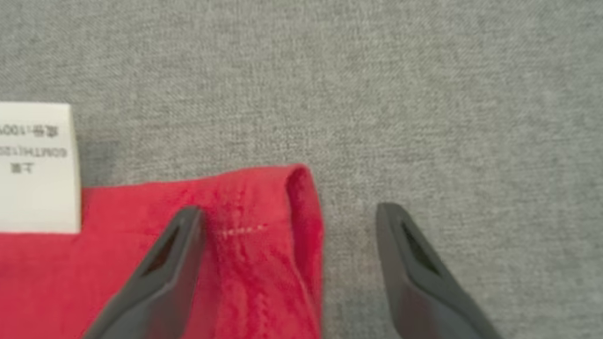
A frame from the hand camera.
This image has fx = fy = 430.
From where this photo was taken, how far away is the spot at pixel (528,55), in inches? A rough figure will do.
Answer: 5in
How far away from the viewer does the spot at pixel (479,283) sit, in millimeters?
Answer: 102mm
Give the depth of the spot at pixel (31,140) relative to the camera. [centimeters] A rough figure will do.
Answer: 10cm
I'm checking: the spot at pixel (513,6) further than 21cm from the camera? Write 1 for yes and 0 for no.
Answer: 0
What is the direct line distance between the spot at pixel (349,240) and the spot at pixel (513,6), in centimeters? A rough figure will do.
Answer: 8cm
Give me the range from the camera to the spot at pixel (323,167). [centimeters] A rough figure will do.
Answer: 11cm
